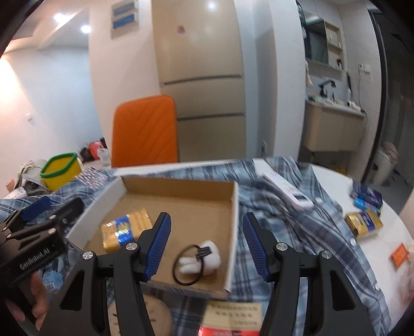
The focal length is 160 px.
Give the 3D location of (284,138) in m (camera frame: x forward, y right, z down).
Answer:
(1.085, 0.589, -0.270)

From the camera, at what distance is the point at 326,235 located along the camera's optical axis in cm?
15.5

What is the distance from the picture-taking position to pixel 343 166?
150.6 centimetres

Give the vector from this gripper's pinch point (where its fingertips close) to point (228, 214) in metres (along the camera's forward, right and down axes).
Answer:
(0.123, 0.035, 0.030)

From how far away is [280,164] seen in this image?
1.147 feet

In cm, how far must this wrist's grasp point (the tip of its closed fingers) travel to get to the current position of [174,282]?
10.6

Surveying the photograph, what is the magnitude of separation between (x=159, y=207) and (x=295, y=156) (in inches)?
48.42

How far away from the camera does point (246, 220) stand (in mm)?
105

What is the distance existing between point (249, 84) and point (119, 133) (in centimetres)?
122.8

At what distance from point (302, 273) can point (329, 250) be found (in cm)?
14.4

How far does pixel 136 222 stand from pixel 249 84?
1.489 metres

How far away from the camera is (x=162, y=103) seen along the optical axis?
20.07 inches

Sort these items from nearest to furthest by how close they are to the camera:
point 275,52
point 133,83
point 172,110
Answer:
point 172,110, point 275,52, point 133,83

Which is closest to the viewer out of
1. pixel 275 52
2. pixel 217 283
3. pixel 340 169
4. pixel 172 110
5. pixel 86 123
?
pixel 217 283

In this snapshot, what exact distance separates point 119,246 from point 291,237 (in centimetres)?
24.4

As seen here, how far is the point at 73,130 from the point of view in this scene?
2011mm

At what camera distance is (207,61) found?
75.1cm

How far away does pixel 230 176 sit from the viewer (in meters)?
0.338

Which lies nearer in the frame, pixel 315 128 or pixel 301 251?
pixel 301 251

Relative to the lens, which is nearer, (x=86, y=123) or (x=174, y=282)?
(x=174, y=282)

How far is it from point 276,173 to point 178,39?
0.911 meters

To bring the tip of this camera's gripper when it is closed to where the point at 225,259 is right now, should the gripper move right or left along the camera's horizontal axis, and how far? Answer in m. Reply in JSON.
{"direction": "right", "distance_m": 0.022}

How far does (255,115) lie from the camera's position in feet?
4.730

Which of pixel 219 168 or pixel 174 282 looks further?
pixel 219 168

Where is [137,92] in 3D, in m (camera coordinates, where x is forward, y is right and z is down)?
(1.275, -0.669, -0.792)

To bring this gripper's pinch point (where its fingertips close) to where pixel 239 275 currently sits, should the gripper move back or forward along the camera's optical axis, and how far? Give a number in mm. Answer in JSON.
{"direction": "forward", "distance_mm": 31}

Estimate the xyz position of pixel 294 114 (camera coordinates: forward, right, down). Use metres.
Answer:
(0.977, 0.641, -0.436)
